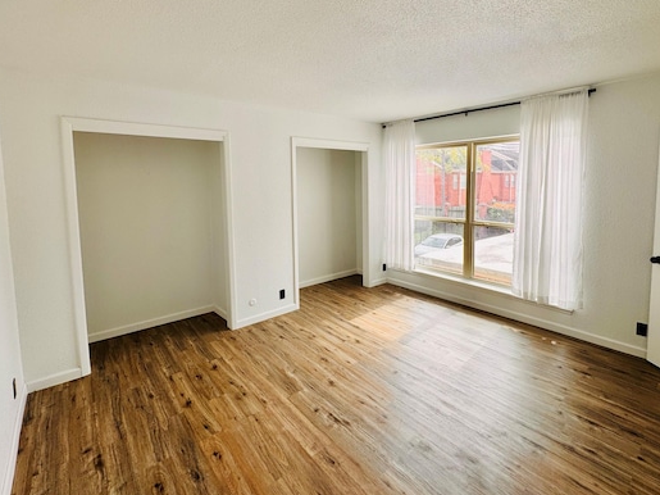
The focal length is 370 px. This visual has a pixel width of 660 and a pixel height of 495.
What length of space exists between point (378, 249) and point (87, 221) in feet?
12.0

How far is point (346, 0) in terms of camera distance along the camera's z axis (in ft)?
5.85

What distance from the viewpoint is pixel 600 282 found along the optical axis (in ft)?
10.9

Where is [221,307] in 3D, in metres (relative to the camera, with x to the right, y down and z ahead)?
(-1.32, 0.73, 4.57)

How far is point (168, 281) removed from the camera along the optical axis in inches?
173

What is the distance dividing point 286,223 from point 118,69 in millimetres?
2164

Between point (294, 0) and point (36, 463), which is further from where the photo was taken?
point (36, 463)

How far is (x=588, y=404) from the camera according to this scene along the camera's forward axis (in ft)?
8.11

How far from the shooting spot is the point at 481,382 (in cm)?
284

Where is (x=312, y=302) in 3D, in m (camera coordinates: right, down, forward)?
(-0.23, 0.75, 5.02)

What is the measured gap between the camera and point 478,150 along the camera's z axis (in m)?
4.35

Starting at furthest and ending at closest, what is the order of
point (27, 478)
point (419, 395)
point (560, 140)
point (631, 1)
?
point (560, 140) → point (419, 395) → point (27, 478) → point (631, 1)

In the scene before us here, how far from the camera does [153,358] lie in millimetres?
3510

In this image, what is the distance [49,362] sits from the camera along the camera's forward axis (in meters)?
3.08

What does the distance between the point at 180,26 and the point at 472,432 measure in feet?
9.78

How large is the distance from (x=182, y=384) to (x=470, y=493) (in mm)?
2268

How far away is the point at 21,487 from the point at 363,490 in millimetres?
1817

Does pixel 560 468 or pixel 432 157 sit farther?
pixel 432 157

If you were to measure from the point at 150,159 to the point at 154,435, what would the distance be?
9.33ft

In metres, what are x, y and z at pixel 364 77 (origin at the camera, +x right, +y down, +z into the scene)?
(0.29, -1.39, 2.99)

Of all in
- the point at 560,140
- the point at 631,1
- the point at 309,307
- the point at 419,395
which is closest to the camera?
the point at 631,1

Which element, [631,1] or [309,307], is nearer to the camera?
[631,1]

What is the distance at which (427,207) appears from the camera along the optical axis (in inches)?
200
